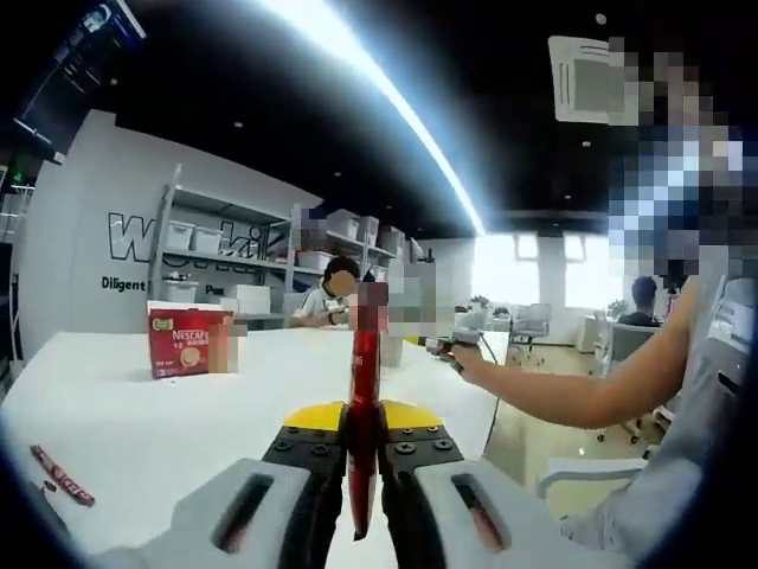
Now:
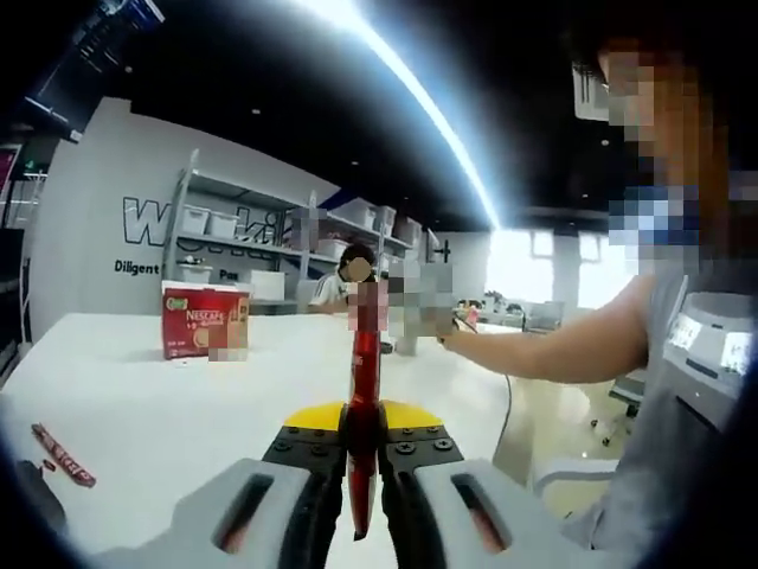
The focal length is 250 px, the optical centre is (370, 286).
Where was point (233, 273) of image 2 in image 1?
[219, 288]
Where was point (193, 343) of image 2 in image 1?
[180, 362]
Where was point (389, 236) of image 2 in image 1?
[372, 246]
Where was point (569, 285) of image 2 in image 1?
[555, 286]
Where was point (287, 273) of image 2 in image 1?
[272, 286]
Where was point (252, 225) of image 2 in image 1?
[237, 239]
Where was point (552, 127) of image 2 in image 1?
[533, 130]
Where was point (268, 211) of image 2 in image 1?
[252, 225]
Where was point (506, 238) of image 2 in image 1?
[489, 243]
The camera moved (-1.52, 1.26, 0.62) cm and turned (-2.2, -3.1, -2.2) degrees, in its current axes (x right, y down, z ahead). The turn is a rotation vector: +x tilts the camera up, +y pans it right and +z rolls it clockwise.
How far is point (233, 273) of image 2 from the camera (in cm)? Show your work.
Match in image 1: (219, 288)
Lens distortion: too large to triangulate
Estimated depth ≈ 263.9 cm
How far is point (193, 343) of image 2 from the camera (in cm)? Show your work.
Match in image 1: (180, 362)
Lens distortion: too large to triangulate
Estimated depth ≈ 48.6 cm
